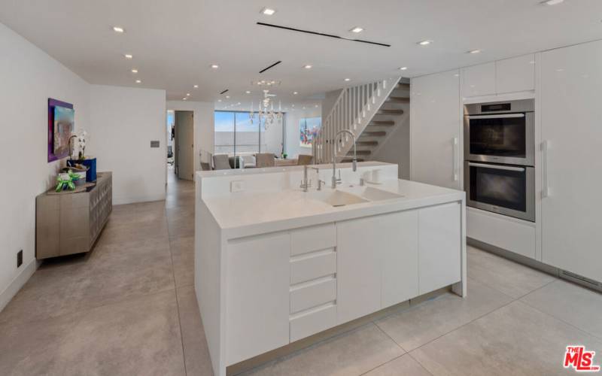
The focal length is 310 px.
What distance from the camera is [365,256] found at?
6.79ft

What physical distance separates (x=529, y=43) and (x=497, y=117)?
0.83 m

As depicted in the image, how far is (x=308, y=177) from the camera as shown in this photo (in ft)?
8.95

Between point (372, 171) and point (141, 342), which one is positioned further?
point (372, 171)

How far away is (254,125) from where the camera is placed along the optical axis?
13594 mm

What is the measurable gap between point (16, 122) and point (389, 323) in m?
3.58

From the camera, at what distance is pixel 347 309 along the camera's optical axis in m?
2.03

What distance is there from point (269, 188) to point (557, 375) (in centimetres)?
217

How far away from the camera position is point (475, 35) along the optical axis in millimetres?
2752

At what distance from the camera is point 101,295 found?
265cm

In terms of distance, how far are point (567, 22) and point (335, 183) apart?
7.15 feet

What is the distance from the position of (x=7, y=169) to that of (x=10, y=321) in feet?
4.06

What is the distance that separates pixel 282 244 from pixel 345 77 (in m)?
3.88

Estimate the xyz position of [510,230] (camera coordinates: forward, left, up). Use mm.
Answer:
(3447, -2331, -473)

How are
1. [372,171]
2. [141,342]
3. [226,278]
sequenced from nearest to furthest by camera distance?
[226,278] → [141,342] → [372,171]

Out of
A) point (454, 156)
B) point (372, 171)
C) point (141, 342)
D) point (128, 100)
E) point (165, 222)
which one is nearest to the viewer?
point (141, 342)

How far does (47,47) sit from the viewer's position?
3248mm

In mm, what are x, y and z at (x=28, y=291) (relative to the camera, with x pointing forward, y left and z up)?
(2713, 2381, -906)

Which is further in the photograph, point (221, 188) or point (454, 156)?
point (454, 156)

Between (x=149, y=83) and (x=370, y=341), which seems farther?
(x=149, y=83)

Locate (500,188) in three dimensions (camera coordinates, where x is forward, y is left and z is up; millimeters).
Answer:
(3547, -2286, -4)

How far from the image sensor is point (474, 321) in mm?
2279

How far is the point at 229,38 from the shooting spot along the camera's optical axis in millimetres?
2973
